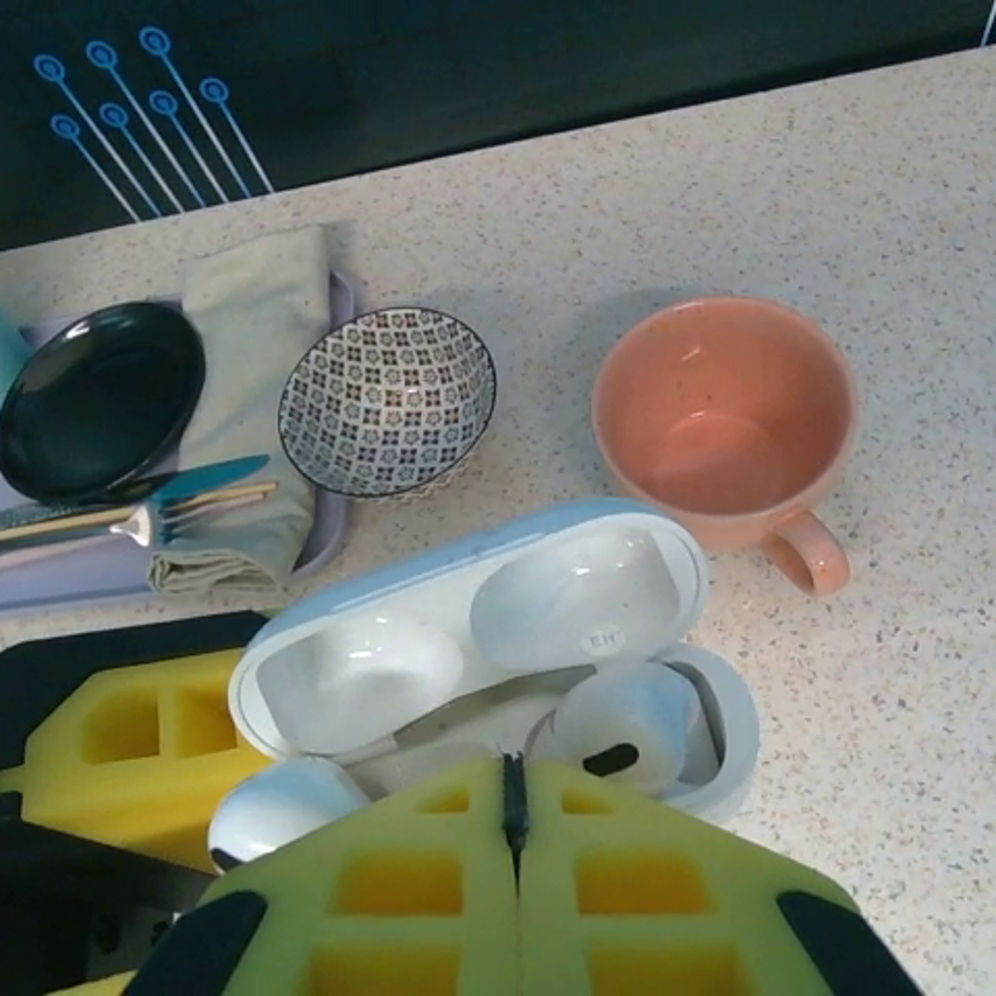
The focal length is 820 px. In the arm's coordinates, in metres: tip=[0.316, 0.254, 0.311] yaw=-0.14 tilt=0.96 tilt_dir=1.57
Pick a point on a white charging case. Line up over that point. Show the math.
White charging case: pixel (530, 602)
Spot straight below the gripper: (659, 902)
Gap right in the picture ≈ 0.003 m
Gap up in the picture ≈ 0.024 m
Picture right, in the arm's axes = (cos(yaw), sin(yaw)) = (cos(-0.14), sin(-0.14)) = (0.990, -0.140)
Picture up, in the arm's axes = (-sin(yaw), cos(yaw)) = (0.140, 0.990)
Move = gap right × picture right + gap up × picture up = 0.003 × (0.990, -0.140) + 0.024 × (0.140, 0.990) = (0.006, 0.023) m
New position = tip + move = (0.316, 0.254) + (0.006, 0.023) = (0.322, 0.277) m
Length of the move = √(0.006² + 0.023²) = 0.024 m
Lined up already (within 0.02 m)? 0.024 ≥ 0.02, so no
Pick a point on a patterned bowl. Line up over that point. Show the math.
Patterned bowl: pixel (386, 405)
Spot straight below the gripper: (659, 902)
Gap right in the picture ≈ -0.131 m
Gap up in the picture ≈ 0.264 m
Picture right, in the arm's axes = (cos(yaw), sin(yaw)) = (cos(-0.14), sin(-0.14)) = (0.990, -0.140)
Picture up, in the arm's axes = (-sin(yaw), cos(yaw)) = (0.140, 0.990)
Move = gap right × picture right + gap up × picture up = -0.131 × (0.990, -0.140) + 0.264 × (0.140, 0.990) = (-0.093, 0.280) m
New position = tip + move = (0.316, 0.254) + (-0.093, 0.280) = (0.223, 0.534) m
Length of the move = √((-0.093)² + 0.280²) = 0.295 m
Lined up already (within 0.02 m)? 0.295 ≥ 0.02, so no
